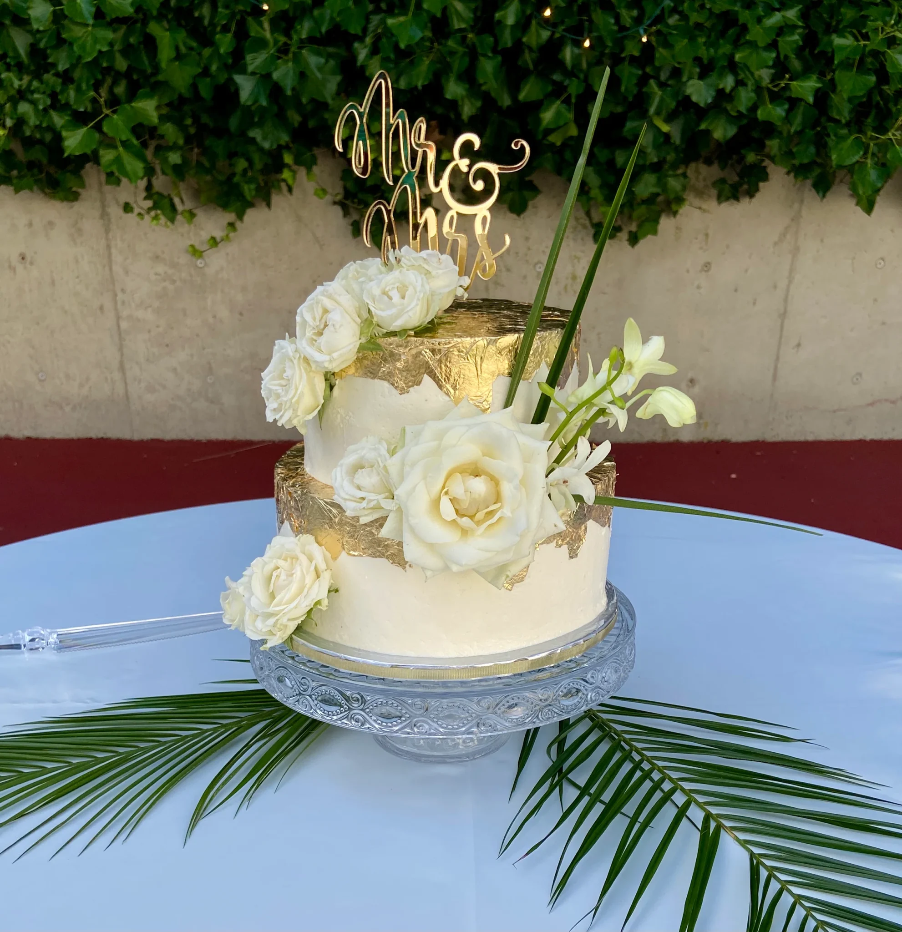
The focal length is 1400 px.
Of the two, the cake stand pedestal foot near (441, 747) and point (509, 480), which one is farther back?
The cake stand pedestal foot near (441, 747).
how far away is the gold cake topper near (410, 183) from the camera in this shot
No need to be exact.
1003mm.
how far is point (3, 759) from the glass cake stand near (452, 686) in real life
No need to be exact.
313mm.
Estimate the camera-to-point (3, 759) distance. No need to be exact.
949mm.
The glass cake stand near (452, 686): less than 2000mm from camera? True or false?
True.
